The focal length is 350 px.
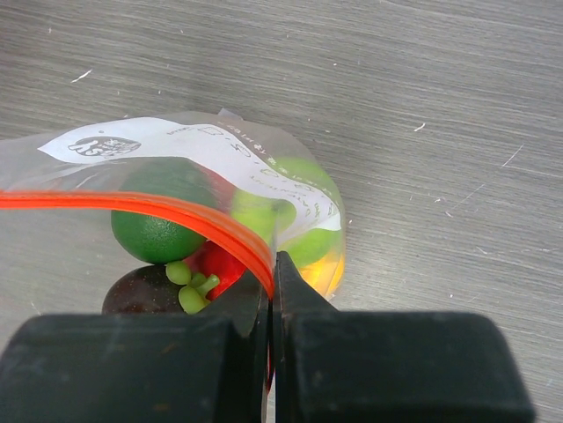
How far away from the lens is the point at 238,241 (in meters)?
0.088

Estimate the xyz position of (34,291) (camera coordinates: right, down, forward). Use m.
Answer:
(-0.261, 0.082, 0.369)

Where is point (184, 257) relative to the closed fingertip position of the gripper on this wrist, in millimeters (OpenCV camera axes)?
(-40, 1, 9)

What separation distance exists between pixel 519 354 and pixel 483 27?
0.318 m

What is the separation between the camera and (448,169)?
33.2 cm

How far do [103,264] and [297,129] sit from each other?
246 mm

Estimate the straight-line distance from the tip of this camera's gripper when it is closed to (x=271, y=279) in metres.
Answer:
0.042

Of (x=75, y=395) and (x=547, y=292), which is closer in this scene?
(x=75, y=395)

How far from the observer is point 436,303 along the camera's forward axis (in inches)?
13.46

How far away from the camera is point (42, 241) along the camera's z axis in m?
0.364

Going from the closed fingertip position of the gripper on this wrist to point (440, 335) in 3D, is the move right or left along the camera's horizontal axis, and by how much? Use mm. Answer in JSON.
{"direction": "right", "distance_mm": 18}

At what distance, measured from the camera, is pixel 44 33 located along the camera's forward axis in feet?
1.141

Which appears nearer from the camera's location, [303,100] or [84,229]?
[303,100]

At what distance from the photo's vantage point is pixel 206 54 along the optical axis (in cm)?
33.9

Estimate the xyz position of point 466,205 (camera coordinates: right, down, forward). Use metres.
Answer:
(0.184, -0.009, 0.333)

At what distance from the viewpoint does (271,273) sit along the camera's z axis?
112 millimetres

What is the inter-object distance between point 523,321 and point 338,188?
22.6 centimetres

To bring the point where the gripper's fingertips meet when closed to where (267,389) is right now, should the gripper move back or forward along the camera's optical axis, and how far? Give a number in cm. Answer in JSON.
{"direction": "back", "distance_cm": 6.1}

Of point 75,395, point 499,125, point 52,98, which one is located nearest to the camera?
point 75,395

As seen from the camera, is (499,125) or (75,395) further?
(499,125)

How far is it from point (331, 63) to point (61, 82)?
27.4 centimetres

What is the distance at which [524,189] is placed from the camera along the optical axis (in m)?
0.329

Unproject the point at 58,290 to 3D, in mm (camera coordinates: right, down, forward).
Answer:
(-234, 80, 367)

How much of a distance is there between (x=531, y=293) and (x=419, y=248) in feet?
0.388

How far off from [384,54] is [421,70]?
0.038m

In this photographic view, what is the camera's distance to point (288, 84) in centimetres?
33.6

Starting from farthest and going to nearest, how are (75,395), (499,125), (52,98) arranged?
(52,98) > (499,125) > (75,395)
